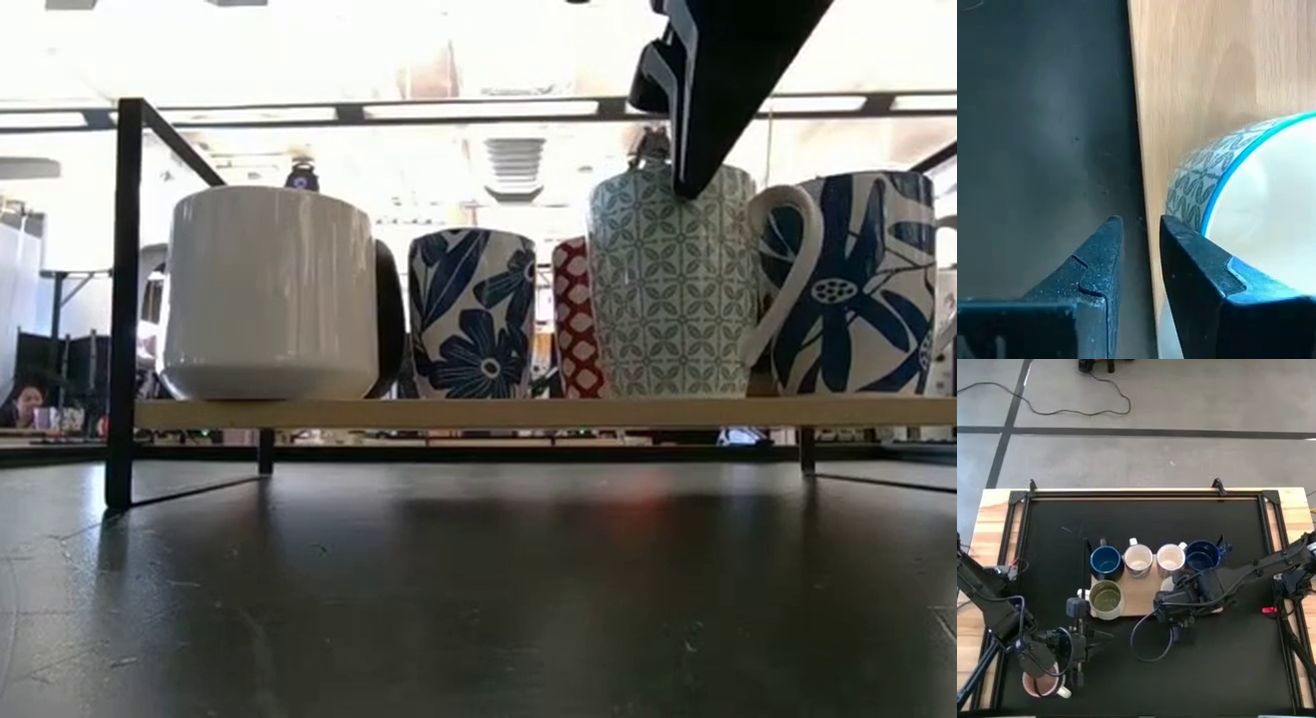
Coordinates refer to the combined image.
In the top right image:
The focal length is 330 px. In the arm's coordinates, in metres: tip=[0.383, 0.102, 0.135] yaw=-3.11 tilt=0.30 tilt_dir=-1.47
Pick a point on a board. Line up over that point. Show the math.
Board: at (1219, 60)
Going straight down, the gripper lands at: (1136, 194)
Error right in the picture ≈ 0.047 m
Error up in the picture ≈ 0.085 m
Picture right, in the arm's axes = (cos(yaw), sin(yaw)) = (cos(-3.11), sin(-3.11)) = (-1.000, -0.032)
Picture up, in the arm's axes = (-sin(yaw), cos(yaw)) = (0.032, -1.000)
Move = error right × picture right + error up × picture up = 0.047 × (-1.000, -0.032) + 0.085 × (0.032, -1.000) = (-0.044, -0.087) m
New position = tip + move = (0.383, 0.102) + (-0.044, -0.087) = (0.339, 0.015) m
Length of the move = √((-0.044)² + (-0.087)²) = 0.097 m
Lined up already (within 0.02 m)? 0.097 ≥ 0.02, so no
